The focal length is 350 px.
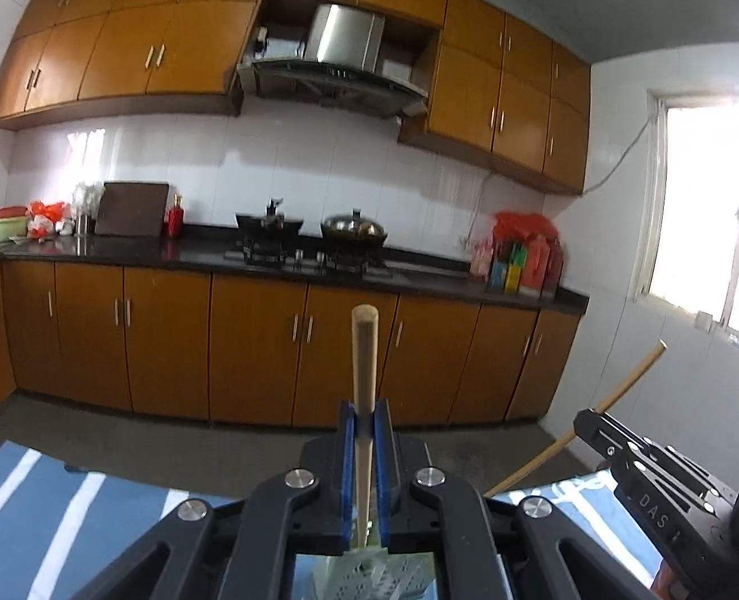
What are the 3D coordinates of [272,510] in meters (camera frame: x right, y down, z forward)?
(-0.021, 0.045, 0.062)

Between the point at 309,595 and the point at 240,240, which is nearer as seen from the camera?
the point at 309,595

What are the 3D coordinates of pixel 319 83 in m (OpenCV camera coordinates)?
(-0.218, -0.990, 1.344)

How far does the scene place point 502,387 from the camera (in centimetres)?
173.4

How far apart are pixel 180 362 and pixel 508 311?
151.7cm

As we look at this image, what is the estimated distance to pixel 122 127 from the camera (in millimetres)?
1397

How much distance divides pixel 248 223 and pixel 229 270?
0.272 m

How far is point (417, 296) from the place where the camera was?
1.465 meters

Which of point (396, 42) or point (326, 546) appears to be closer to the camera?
point (326, 546)

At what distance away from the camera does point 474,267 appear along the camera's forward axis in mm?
2060

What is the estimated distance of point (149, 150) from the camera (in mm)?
1486

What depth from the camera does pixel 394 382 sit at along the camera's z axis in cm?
155.3

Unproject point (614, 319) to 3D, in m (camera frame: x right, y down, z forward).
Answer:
(1.330, 0.077, 1.541)

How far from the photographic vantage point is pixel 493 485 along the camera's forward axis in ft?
4.409

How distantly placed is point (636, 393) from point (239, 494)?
1.885 m

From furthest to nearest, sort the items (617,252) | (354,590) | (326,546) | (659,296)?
1. (617,252)
2. (659,296)
3. (354,590)
4. (326,546)

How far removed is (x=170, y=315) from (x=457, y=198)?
1674 millimetres

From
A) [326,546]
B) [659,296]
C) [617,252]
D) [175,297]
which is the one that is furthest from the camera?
[617,252]

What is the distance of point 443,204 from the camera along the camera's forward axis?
6.520ft

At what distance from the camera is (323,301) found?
136.7cm

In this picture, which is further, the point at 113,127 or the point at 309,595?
the point at 113,127

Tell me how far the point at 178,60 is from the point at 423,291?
5.082ft

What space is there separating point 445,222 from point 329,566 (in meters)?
1.987
